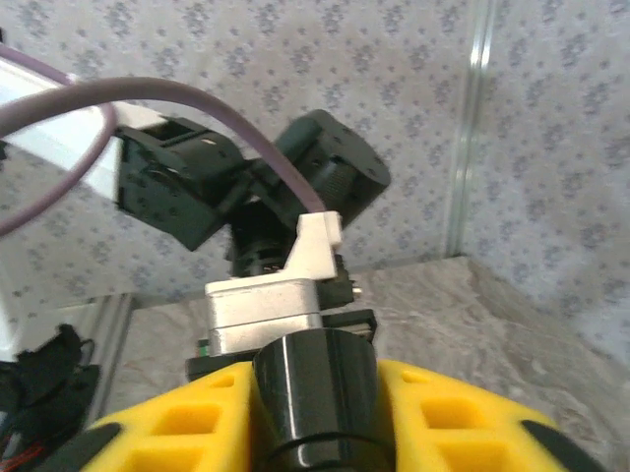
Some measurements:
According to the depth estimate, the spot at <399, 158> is 0.814 meters from the camera.
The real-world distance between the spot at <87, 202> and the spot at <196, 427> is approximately 0.739 meters.
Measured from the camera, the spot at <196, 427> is 0.063 meters away.
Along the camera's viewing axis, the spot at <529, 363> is 0.570 meters out.
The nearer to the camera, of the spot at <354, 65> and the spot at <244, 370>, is the spot at <244, 370>.
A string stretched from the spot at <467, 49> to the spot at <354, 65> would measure 0.237 meters.
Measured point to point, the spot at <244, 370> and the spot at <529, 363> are 0.609 meters apart.
